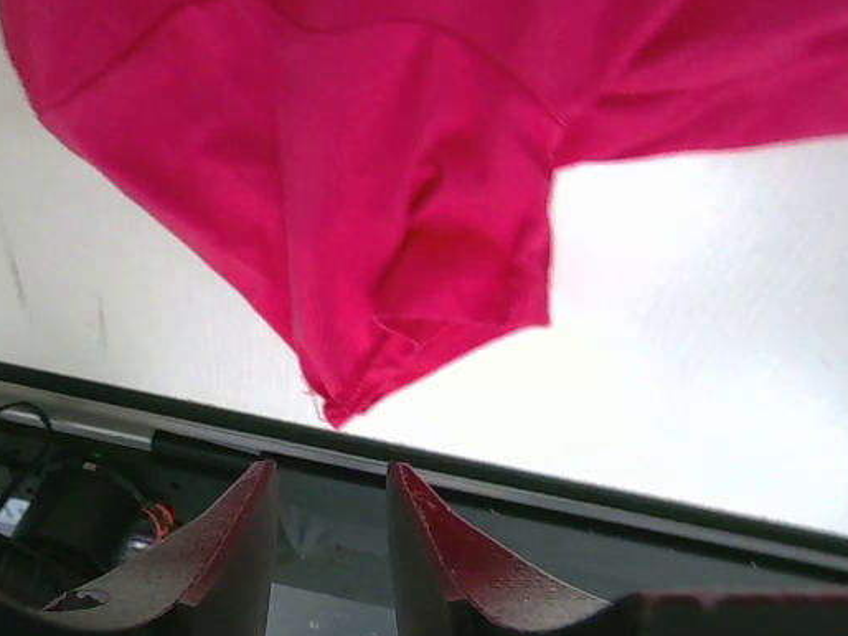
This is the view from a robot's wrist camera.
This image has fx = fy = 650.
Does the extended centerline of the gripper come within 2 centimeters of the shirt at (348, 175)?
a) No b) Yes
b

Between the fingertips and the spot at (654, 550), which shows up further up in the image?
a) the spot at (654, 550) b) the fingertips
b

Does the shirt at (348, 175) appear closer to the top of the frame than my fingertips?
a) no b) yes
b

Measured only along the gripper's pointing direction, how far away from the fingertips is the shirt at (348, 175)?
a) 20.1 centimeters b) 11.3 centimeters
b

